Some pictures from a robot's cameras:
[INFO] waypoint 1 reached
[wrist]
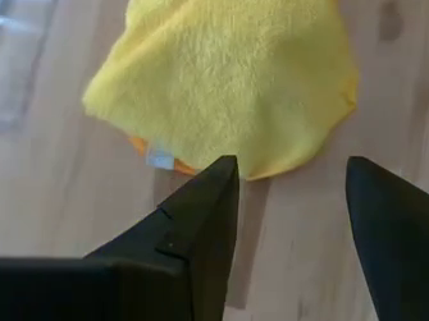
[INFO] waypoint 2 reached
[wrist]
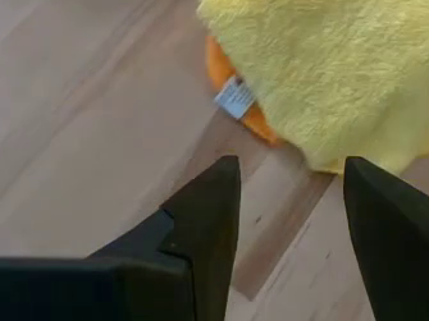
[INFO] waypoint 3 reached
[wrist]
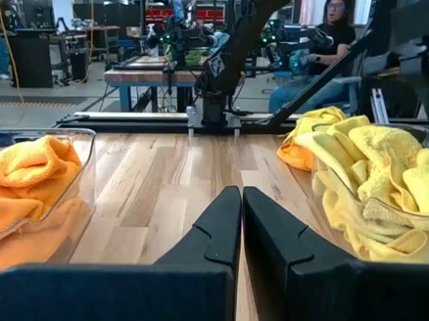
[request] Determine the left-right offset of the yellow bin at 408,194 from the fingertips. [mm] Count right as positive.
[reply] 175
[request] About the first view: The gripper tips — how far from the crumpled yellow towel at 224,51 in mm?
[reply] 160
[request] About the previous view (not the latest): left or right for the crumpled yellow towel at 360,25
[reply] right
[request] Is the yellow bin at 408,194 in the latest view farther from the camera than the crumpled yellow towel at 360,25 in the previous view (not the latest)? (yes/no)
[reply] Yes.
